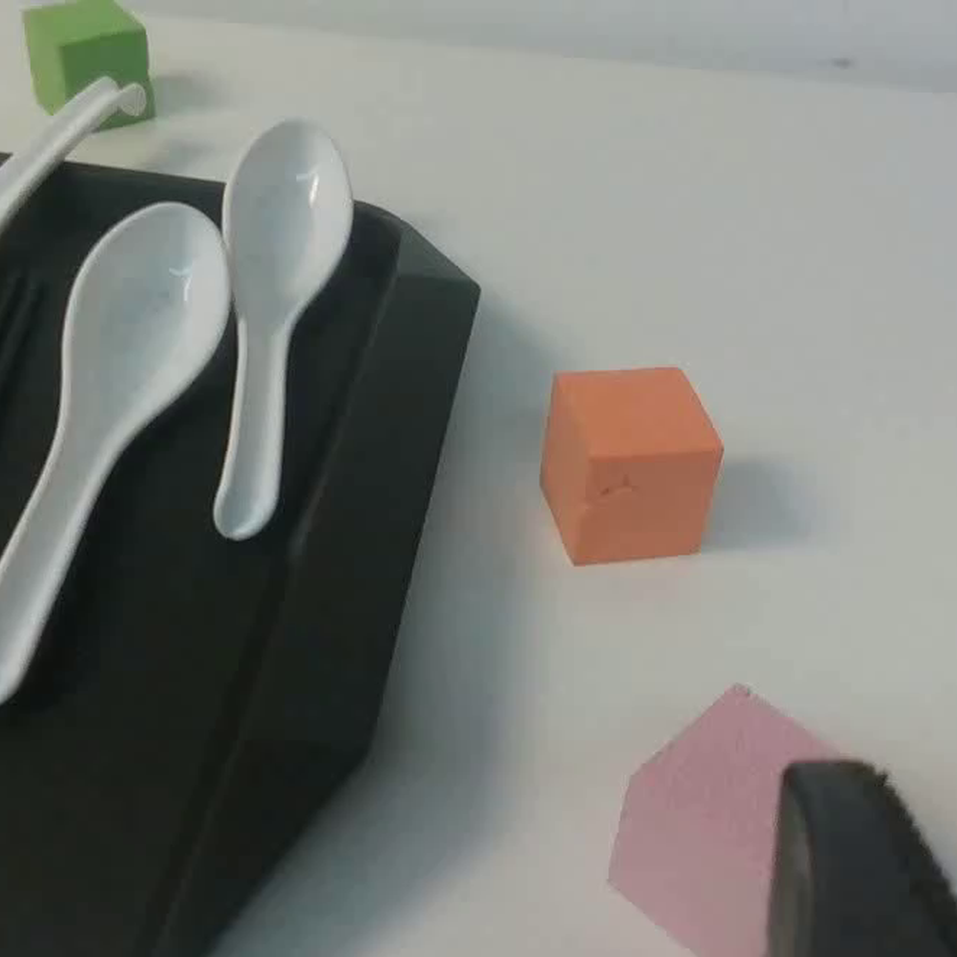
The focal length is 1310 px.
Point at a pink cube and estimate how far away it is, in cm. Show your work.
Position in the image: (698, 839)
Endpoints: (675, 940), (759, 695)
Size in pixels = sqrt((759 - 675)**2 + (940 - 695)**2) = 259 px
Actual size ~ 5.1 cm
Distance from the camera = focal length * actual size / size in pixels = 1310 * 5.1 / 259 = 25.8 cm
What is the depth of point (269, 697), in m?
0.273
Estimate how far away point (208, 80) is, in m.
0.573
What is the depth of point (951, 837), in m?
0.278
